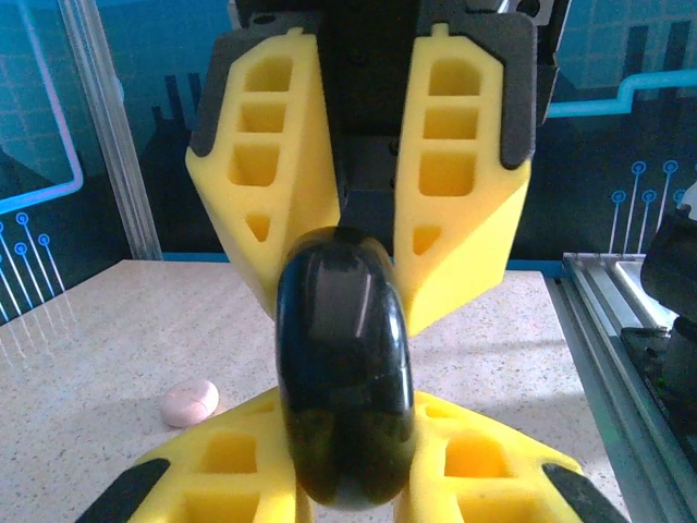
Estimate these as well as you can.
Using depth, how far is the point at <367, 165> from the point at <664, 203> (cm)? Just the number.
58.6
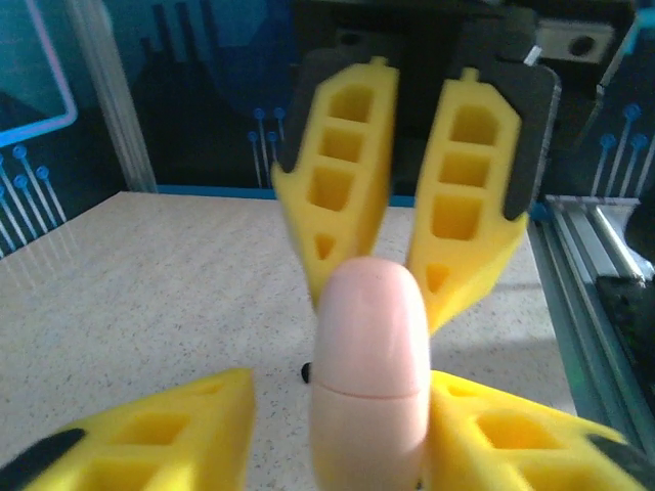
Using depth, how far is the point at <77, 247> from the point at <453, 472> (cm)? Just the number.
64.3
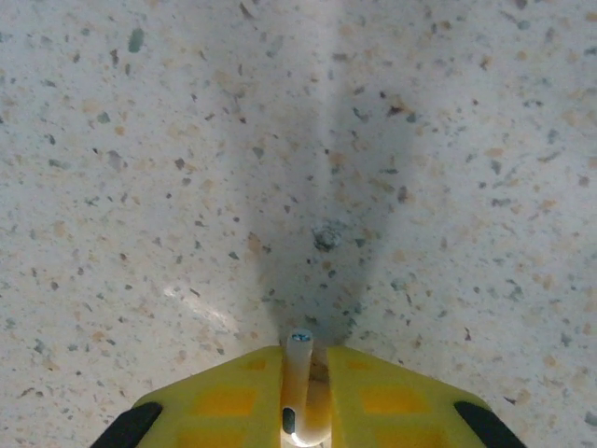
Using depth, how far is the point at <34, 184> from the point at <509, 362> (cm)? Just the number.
13.0
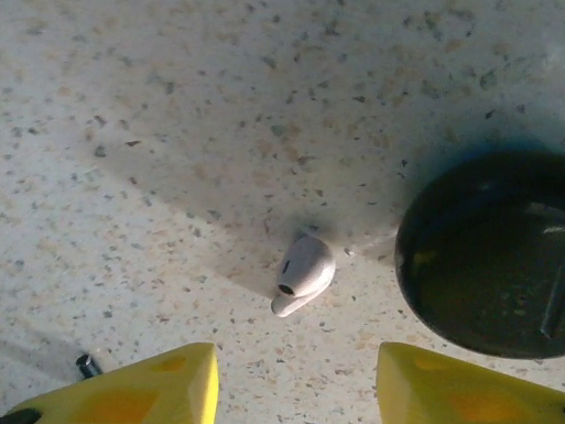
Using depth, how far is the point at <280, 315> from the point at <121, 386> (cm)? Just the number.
6.0
